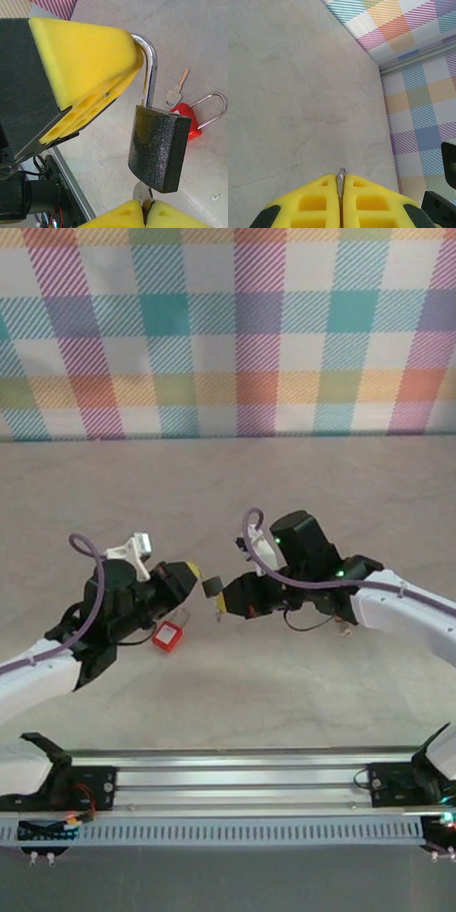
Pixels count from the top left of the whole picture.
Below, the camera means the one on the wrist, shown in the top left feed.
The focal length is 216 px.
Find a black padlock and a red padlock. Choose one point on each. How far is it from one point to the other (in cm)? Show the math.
Black padlock: pixel (157, 144), depth ≈ 8.4 cm
Red padlock: pixel (195, 125), depth ≈ 24.0 cm
Difference in the image plane ≈ 5.6 cm
Depth difference = 24.0 − 8.4 = 15.6 cm
Total distance = √(difference in the image plane² + depth difference²) = √(5.6² + 15.6²) = 16.6 cm
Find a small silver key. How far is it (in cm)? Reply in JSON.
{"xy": [175, 94], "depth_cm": 27.4}
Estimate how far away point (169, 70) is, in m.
0.287
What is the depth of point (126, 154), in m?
0.322
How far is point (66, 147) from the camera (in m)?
0.453
